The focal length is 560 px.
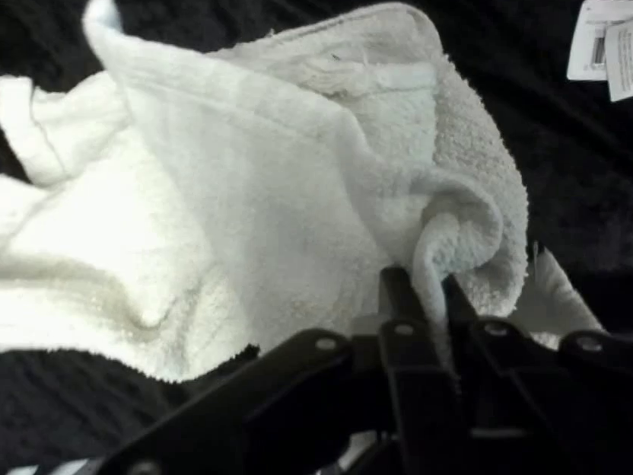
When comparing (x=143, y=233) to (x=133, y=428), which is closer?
(x=143, y=233)

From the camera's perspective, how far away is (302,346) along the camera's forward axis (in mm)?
119

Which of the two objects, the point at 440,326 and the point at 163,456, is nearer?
the point at 163,456

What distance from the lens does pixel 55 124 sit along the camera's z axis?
0.230 metres

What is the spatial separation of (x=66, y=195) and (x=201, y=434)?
158mm

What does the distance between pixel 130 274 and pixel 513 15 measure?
188 millimetres

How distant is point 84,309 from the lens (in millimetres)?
214

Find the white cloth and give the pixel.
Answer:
(284, 204)

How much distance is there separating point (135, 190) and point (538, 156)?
0.580 ft

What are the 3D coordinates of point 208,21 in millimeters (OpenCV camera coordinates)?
(-44, -88, 228)

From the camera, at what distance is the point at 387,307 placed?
14.6cm

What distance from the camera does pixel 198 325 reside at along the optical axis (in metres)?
0.223

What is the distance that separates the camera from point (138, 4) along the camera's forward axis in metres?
0.224

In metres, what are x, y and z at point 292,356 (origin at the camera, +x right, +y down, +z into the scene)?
(-0.005, 0.025, 0.115)

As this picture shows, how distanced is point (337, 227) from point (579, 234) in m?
0.152

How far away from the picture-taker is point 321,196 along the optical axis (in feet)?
0.589

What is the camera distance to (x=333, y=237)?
180 mm

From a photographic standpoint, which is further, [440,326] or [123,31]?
[123,31]
